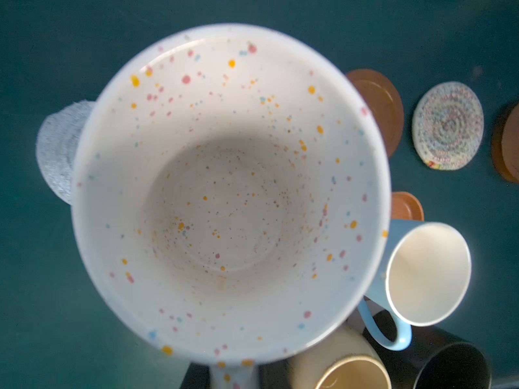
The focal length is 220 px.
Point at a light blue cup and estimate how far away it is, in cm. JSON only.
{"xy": [419, 285], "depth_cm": 20.6}
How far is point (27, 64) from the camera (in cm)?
21.0
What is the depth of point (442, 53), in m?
0.276
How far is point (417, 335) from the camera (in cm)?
20.5
